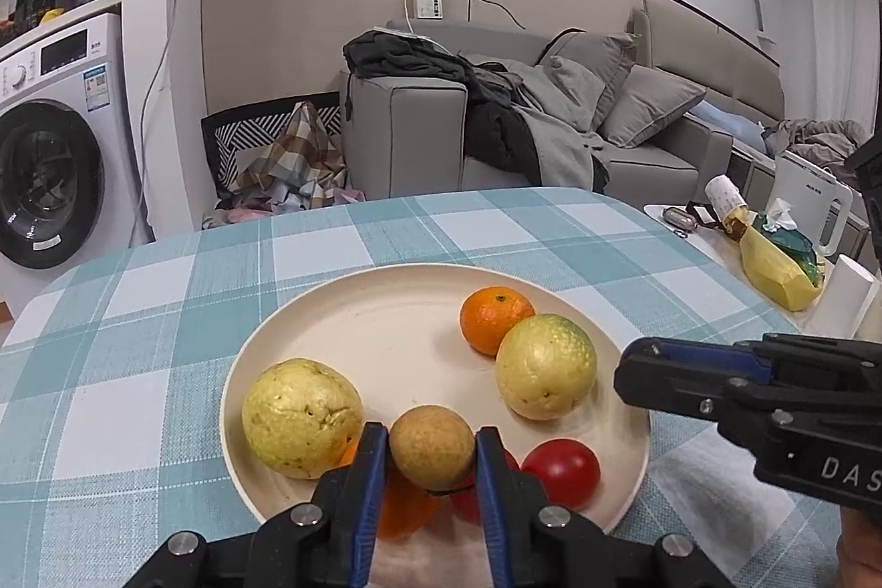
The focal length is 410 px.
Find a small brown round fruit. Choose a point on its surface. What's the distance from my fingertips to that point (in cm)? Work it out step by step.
Where the fingertips would meet: at (429, 437), depth ≈ 13.1 cm
Small brown round fruit: at (432, 444), depth ≈ 10.9 cm
Ahead = object depth − fingertip depth = 10.9 − 13.1 = -2.2 cm
Right of the fingertips ≈ 0.1 cm
Down from the fingertips ≈ -0.4 cm
Total distance = √(ahead² + right² + down²) = √((-2.2)² + 0.1² + (-0.4)²) = 2.2 cm
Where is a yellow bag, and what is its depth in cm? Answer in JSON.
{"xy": [770, 268], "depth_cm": 45.5}
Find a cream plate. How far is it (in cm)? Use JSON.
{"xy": [383, 326], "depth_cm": 23.9}
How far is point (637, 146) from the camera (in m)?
1.253
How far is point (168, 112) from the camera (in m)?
0.772
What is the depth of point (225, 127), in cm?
121.7
